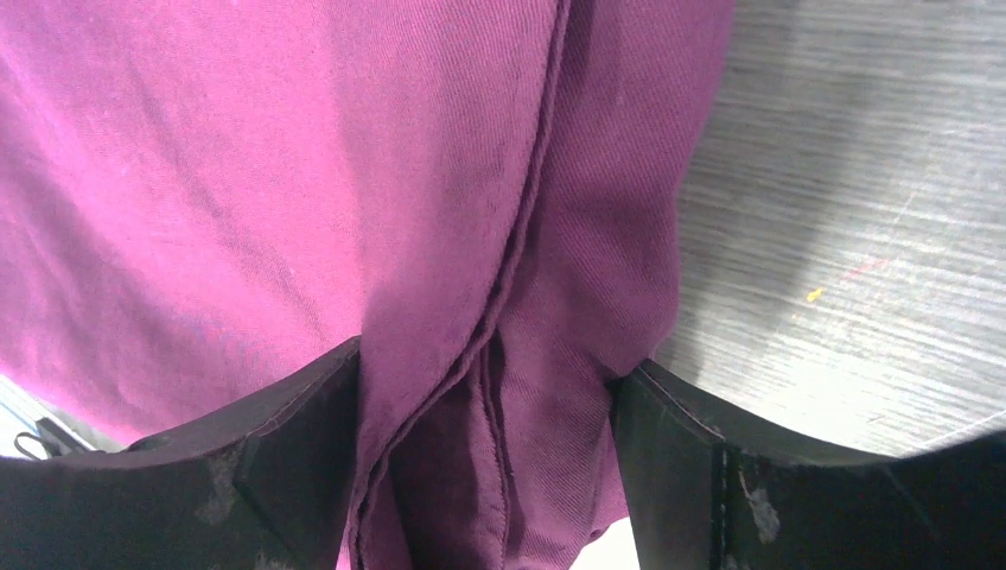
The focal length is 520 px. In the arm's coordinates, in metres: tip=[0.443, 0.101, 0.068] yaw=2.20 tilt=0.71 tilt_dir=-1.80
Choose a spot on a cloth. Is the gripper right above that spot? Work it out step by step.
Cloth: at (309, 172)
Spot straight below the gripper: (486, 353)
Offset right in the picture ≈ -0.058 m
Offset up in the picture ≈ 0.048 m
Picture right, in the arm's axes = (cos(yaw), sin(yaw)) = (cos(2.20), sin(2.20)) = (-0.589, 0.808)
Picture up, in the arm's axes = (-sin(yaw), cos(yaw)) = (-0.808, -0.589)
Move = offset right · picture right + offset up · picture up = -0.058 · (-0.589, 0.808) + 0.048 · (-0.808, -0.589) = (-0.005, -0.075) m
Goal = tip + move = (0.443, 0.101) + (-0.005, -0.075) = (0.438, 0.026) m
Length of the move = √((-0.005)² + (-0.075)²) = 0.075 m
Lined up (within 0.02 m)? 0.075 ≥ 0.02, so no
